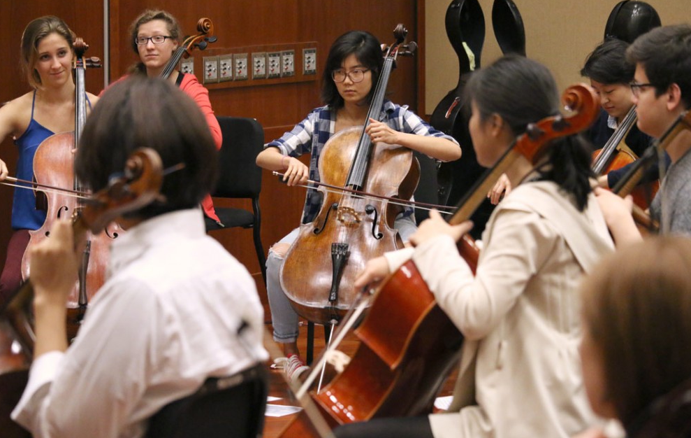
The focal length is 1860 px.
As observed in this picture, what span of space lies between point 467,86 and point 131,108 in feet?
3.83

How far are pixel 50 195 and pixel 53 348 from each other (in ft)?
11.2

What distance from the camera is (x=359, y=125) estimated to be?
6219 mm

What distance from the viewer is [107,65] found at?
7.61 metres

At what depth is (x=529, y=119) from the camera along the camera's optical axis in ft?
10.9

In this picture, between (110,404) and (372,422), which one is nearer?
(110,404)

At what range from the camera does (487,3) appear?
9.94 meters

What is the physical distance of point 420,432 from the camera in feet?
10.5

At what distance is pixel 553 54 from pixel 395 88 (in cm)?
100

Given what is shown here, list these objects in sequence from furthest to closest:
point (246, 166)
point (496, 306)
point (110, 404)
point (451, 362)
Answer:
point (246, 166)
point (451, 362)
point (496, 306)
point (110, 404)

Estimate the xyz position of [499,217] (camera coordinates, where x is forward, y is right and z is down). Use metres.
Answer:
(3.14, 0.26, 0.00)

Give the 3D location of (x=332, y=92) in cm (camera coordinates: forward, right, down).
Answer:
(632, -4, -43)

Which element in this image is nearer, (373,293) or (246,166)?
(373,293)

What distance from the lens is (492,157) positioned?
11.2ft

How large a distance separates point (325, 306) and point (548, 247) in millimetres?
2488

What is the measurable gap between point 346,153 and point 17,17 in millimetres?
1918

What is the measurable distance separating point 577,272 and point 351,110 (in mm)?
3225

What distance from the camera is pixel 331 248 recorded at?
5.65 meters

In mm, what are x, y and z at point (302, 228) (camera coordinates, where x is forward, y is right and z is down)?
(5984, -139, 30)

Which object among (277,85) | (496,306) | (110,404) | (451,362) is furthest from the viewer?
(277,85)

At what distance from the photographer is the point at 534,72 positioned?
333 cm

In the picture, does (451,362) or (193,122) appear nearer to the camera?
(193,122)

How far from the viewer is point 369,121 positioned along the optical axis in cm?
591
